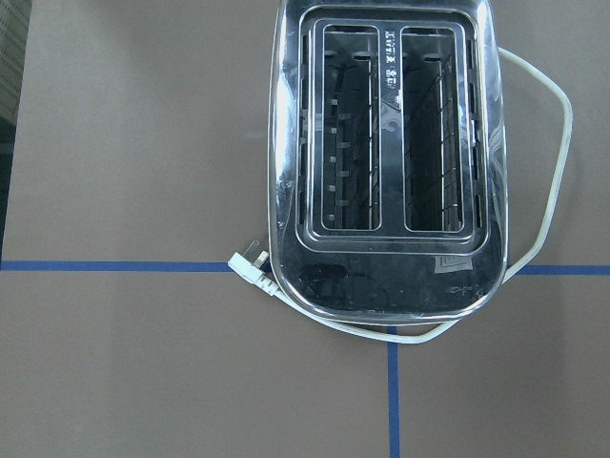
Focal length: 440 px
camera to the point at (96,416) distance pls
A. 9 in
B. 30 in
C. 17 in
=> C. 17 in
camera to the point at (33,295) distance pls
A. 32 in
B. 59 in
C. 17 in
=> C. 17 in
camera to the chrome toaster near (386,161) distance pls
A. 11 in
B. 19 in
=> A. 11 in
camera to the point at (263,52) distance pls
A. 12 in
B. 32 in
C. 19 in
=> C. 19 in
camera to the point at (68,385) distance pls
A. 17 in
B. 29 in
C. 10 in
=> A. 17 in
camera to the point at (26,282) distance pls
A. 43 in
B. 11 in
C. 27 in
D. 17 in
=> D. 17 in
